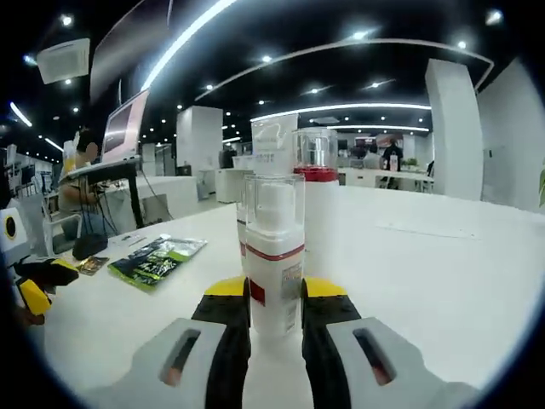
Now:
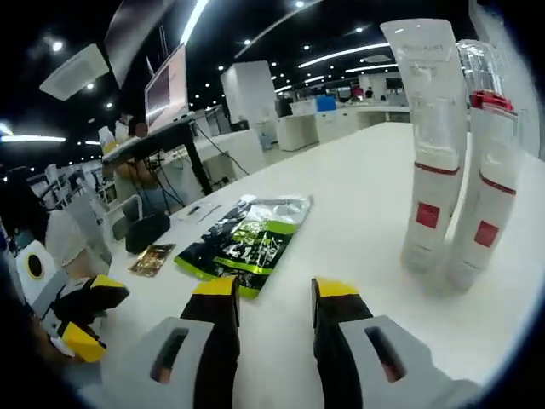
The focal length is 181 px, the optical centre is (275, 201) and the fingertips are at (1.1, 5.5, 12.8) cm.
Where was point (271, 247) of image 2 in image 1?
[168, 267]
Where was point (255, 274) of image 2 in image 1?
[153, 279]
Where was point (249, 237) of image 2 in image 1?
[157, 260]
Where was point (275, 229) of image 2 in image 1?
[174, 257]
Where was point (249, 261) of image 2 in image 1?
[153, 272]
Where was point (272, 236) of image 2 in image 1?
[171, 261]
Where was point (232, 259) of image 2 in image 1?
[144, 271]
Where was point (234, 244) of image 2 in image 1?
[147, 263]
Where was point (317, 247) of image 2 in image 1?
[197, 271]
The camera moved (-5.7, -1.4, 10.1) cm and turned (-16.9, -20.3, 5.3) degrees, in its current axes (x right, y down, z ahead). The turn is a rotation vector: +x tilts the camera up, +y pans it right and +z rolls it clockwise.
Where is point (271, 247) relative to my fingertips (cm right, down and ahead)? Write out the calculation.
Same point in image 1: (168, 267)
Lens distortion: too large to triangulate
Depth by eye ~ 17.3 cm
Right of the camera = (x - centre x) * depth / focal length = (271 - 275) * 17.3 / 181 = -0.4 cm
Down from the camera = (y - centre y) * depth / focal length = (247 - 201) * 17.3 / 181 = 4.4 cm
Offset = (right, down, depth) - fingertips = (-0.4, 4.4, 17.3) - (1.1, 5.5, 12.8) = (-1.5, -1.1, 4.5) cm
Would the fingertips close on that exact spot? no
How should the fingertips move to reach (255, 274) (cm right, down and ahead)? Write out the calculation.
Same point in image 1: (153, 279)
Lens distortion: too large to triangulate
Depth by eye ~ 14.6 cm
Right of the camera ~ -1.8 cm
Down from the camera ~ 6.3 cm
Offset = (right, down, depth) - fingertips = (-1.8, 6.3, 14.6) - (1.1, 5.5, 12.8) = (-2.9, 0.8, 1.8) cm
Would the fingertips close on that exact spot? no
